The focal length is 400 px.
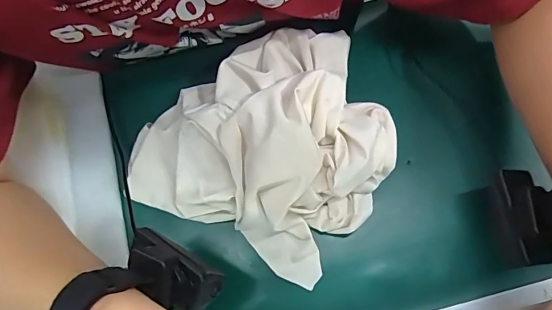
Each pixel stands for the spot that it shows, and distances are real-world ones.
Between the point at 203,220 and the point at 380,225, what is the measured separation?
15.9cm

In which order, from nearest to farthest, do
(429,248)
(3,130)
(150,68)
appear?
(3,130) < (429,248) < (150,68)

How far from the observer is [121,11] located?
28.6 cm

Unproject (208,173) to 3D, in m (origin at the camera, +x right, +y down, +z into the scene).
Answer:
(-0.057, 0.016, 0.338)

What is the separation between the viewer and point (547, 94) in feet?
0.985

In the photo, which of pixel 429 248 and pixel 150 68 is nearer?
pixel 429 248

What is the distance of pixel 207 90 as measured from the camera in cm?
38.1

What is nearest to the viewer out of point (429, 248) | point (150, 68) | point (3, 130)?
point (3, 130)

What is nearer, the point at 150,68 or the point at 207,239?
the point at 207,239

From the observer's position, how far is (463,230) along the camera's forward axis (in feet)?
1.142

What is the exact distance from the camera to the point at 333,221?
33.6cm

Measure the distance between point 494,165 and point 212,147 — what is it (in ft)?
0.820

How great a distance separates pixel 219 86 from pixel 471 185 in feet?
0.790

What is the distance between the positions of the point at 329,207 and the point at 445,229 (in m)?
0.106

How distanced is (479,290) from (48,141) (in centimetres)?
39.5

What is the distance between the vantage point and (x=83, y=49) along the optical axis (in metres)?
0.321

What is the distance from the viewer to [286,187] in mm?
309

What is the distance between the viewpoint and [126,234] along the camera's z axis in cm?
36.3

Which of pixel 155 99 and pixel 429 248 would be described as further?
pixel 155 99

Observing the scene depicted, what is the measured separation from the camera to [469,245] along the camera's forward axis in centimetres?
34.2

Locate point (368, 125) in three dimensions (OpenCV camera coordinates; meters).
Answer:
(0.076, -0.025, 0.330)

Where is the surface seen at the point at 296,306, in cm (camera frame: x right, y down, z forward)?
(1.7, 12.6, 33.1)

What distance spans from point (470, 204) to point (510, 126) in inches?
3.34
